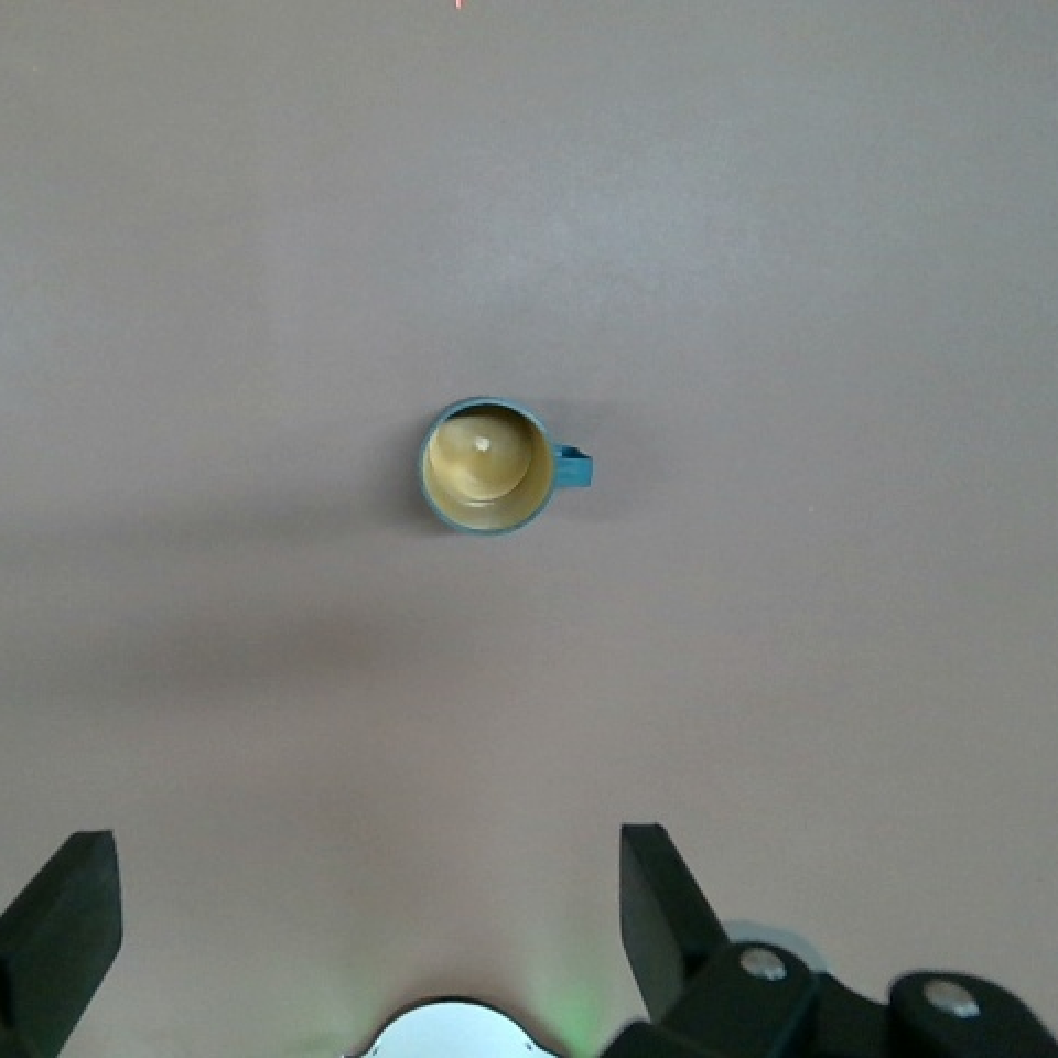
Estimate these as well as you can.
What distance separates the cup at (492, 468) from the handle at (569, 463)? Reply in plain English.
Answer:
approx 6.4 centimetres
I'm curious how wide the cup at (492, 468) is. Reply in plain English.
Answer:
roughly 9.3 centimetres
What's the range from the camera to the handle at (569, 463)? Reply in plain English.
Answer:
55.8 centimetres from the camera.
